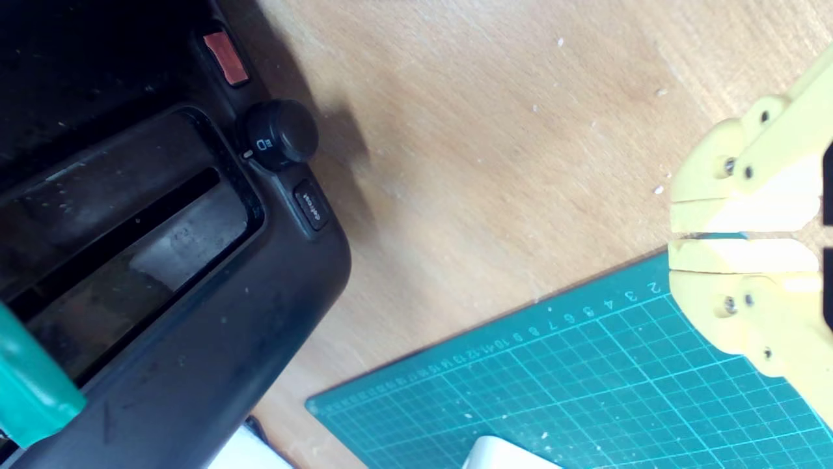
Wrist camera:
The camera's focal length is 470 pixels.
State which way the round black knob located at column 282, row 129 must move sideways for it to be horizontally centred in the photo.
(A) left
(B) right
(B)
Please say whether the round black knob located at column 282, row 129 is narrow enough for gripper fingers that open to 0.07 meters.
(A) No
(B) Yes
(B)
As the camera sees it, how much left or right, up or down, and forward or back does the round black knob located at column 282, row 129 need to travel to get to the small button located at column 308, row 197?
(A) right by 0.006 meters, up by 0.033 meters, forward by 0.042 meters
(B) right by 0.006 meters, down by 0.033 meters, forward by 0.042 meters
(B)
